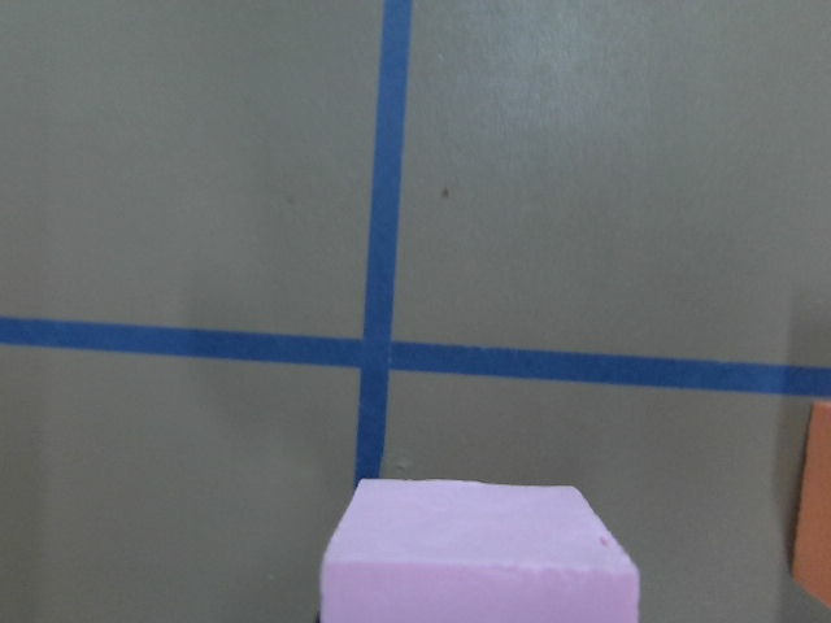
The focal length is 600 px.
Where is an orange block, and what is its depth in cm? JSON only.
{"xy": [812, 550], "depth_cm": 19.4}
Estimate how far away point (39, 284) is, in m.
0.22
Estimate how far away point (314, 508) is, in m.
0.21
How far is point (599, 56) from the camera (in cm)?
20.7
